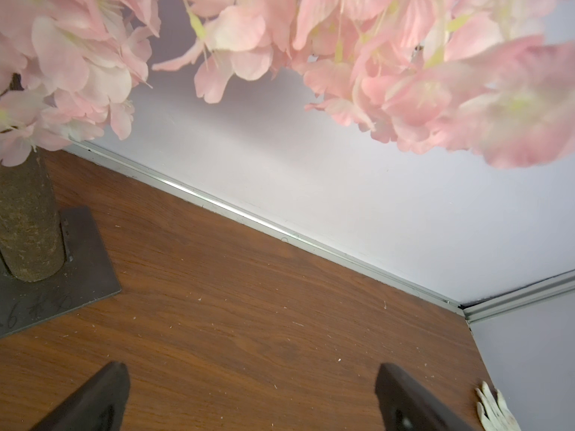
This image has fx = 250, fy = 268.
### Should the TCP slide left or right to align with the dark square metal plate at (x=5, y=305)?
Left

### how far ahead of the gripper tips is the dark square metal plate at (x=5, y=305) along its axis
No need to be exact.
14 centimetres

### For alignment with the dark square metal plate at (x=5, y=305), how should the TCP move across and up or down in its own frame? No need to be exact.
Left by 27 centimetres / down by 12 centimetres

